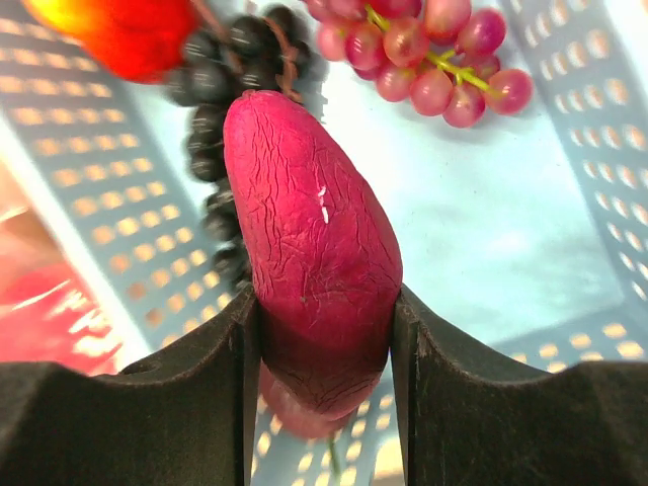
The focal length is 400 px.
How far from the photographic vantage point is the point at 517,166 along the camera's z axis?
0.622ft

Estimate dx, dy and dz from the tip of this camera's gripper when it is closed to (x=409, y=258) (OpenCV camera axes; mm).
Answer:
(44, -10, 66)

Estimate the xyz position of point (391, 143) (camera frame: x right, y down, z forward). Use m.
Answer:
(0.031, -0.053, 0.201)

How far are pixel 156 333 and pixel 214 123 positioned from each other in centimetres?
10.1

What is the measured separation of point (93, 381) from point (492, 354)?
0.071m

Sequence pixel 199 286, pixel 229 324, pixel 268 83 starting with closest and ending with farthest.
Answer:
1. pixel 229 324
2. pixel 268 83
3. pixel 199 286

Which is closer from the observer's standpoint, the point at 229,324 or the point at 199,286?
the point at 229,324

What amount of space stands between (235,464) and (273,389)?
108mm

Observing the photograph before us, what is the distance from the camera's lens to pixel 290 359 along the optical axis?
0.390ft

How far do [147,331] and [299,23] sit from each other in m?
0.161

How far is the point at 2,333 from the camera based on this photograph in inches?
9.26

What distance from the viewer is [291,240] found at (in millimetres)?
106

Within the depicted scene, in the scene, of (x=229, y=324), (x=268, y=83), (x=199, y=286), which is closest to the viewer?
(x=229, y=324)

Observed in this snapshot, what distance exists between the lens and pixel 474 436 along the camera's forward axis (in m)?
0.061

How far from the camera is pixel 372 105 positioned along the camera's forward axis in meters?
0.198

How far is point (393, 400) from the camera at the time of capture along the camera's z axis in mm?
220

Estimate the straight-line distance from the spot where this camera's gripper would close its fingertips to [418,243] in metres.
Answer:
0.081

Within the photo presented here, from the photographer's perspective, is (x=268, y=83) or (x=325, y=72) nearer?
(x=268, y=83)

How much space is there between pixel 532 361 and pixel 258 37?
200mm

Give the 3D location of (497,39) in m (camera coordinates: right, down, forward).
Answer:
(0.067, -0.083, 0.157)

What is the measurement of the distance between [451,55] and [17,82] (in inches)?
7.43

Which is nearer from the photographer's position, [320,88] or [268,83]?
[268,83]

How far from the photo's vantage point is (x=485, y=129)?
0.617 feet

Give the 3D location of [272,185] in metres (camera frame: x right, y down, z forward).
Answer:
(-0.015, -0.016, 0.104)

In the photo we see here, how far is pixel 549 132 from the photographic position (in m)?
0.182

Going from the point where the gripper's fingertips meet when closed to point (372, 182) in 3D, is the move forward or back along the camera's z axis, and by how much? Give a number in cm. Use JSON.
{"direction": "forward", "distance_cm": 5.9}

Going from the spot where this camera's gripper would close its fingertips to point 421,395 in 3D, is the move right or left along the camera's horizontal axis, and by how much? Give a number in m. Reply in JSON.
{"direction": "right", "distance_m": 0.022}
